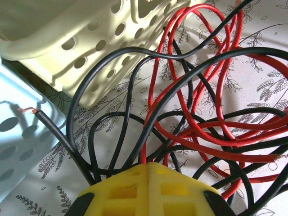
The spot at [265, 135] lies at roughly 0.095 m from the camera.
Of the two, the spot at [107, 126] and the spot at [141, 167], the one nearest the camera is the spot at [141, 167].
From the camera's viewpoint, the closer of the spot at [40, 129] and the spot at [147, 30] is the spot at [40, 129].
From the viewpoint of this photo, the spot at [182, 101] is 0.111 m away.
The camera sees the spot at [73, 35] at a depth of 0.062 m.
The distance of the spot at [265, 135] from the spot at [141, 167] is about 0.070 m.
